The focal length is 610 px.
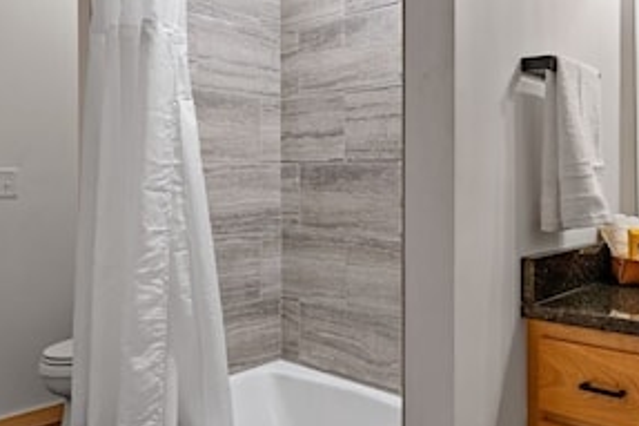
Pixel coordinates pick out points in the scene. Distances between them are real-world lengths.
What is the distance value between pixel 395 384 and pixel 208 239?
855 millimetres

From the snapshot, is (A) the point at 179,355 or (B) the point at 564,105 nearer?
(B) the point at 564,105

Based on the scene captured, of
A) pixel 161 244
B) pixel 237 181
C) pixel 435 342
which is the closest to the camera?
pixel 435 342

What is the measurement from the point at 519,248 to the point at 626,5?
814 mm

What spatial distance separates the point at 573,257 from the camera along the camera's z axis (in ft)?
4.39

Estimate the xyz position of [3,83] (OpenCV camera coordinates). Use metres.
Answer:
(-1.35, -0.58, 3.04)

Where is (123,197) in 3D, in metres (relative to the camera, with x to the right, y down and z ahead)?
(-0.58, -0.05, 2.07)

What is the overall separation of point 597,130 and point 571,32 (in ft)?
0.81

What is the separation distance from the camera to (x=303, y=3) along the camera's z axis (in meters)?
2.57

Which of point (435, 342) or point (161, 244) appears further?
point (161, 244)

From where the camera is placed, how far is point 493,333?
118 centimetres

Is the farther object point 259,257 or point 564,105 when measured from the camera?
point 259,257

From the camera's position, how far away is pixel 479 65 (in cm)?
113

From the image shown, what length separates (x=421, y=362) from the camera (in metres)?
1.17

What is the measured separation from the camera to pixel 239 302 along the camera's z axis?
2621mm

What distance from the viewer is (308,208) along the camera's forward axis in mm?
2617

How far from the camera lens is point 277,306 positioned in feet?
9.01

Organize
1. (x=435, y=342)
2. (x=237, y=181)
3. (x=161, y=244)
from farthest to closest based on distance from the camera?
(x=237, y=181) > (x=161, y=244) > (x=435, y=342)

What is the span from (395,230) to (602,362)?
1.20 metres

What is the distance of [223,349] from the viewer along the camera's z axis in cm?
217

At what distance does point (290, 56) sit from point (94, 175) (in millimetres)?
923

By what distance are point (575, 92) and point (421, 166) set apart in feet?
1.28

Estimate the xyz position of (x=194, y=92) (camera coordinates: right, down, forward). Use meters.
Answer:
(-0.45, -0.46, 2.46)
